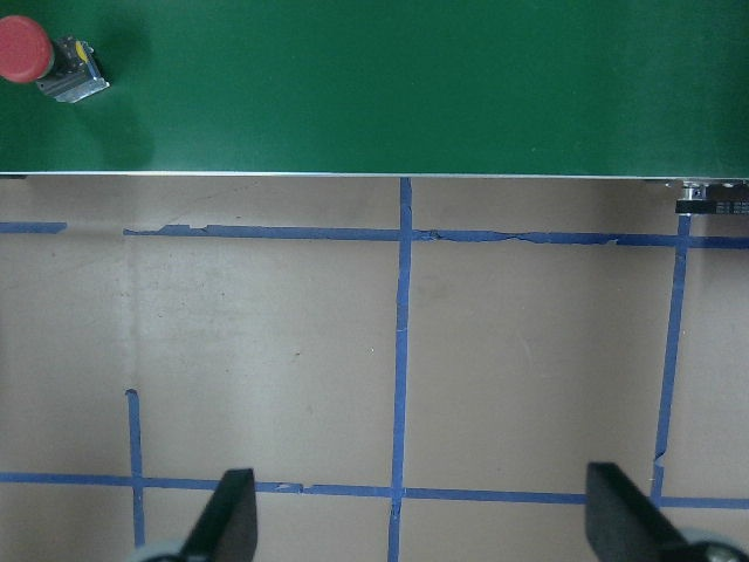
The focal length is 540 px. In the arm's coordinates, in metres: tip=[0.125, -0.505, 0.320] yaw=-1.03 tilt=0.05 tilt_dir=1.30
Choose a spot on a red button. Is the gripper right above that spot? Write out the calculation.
Red button: at (25, 41)
Going straight down, the gripper lands at: (405, 319)
Error right in the image ≈ -0.238 m
Error up in the image ≈ 0.201 m
Image right, in the arm's axes = (cos(yaw), sin(yaw)) = (cos(-1.03), sin(-1.03)) = (0.515, -0.857)
Image up, in the arm's axes = (-sin(yaw), cos(yaw)) = (0.857, 0.515)
Move = error right × image right + error up × image up = -0.238 × (0.515, -0.857) + 0.201 × (0.857, 0.515) = (0.050, 0.307) m
Goal = tip + move = (0.125, -0.505) + (0.050, 0.307) = (0.175, -0.198) m
Length of the move = √(0.050² + 0.307²) = 0.311 m
Lined up (within 0.02 m)? 0.311 ≥ 0.02, so no
